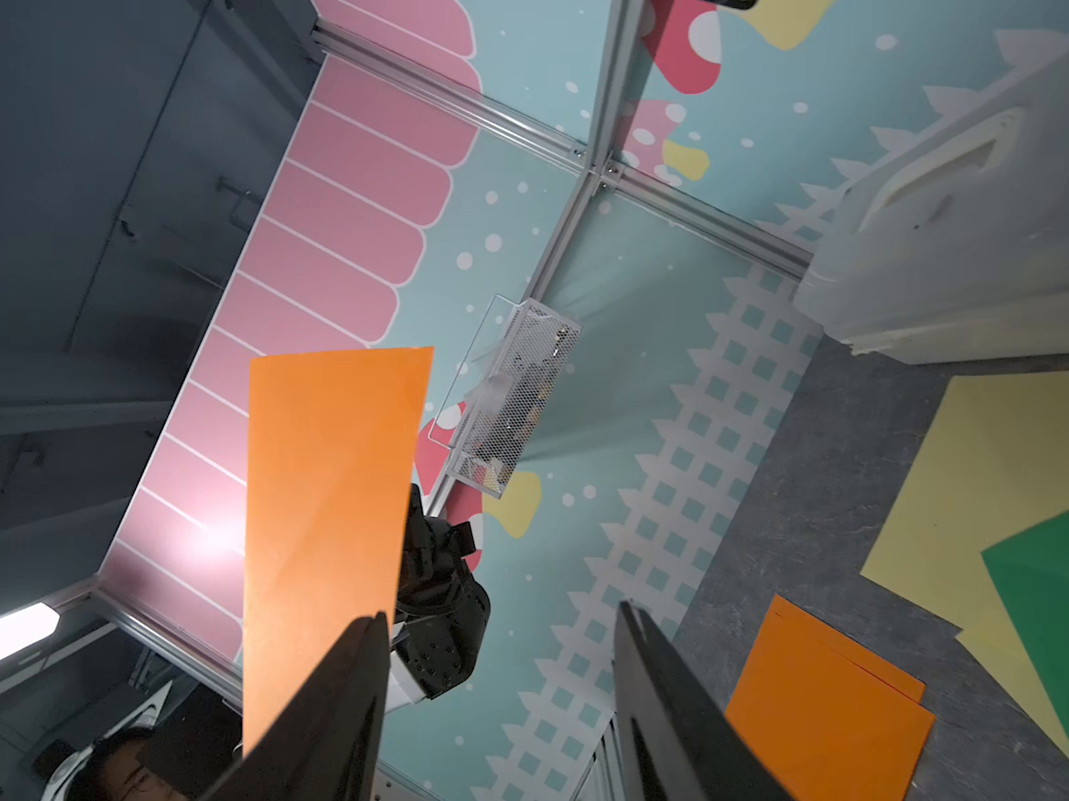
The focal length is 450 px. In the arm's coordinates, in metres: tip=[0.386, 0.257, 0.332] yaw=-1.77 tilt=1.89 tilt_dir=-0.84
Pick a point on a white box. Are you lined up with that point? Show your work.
White box: pixel (990, 231)
Where the gripper would land if it went straight down: right of the picture
Error right in the picture ~ 0.309 m, after correcting for the viewing angle (in raw pixels, the point is left of the landing spot)
Error up in the picture ~ 0.144 m
Picture right, in the arm's axes = (cos(yaw), sin(yaw)) = (cos(-1.77), sin(-1.77)) = (-0.198, -0.980)
Picture up, in the arm's axes = (-sin(yaw), cos(yaw)) = (0.980, -0.198)
Move = error right * picture right + error up * picture up = 0.309 * (-0.198, -0.980) + 0.144 * (0.980, -0.198) = (0.080, -0.331) m
Target = tip + move = (0.386, 0.257) + (0.080, -0.331) = (0.466, -0.074) m
Distance to move = sqrt(0.080**2 + (-0.331)**2) = 0.341 m
Lined up (within 0.02 m)? 0.341 >= 0.02, so no
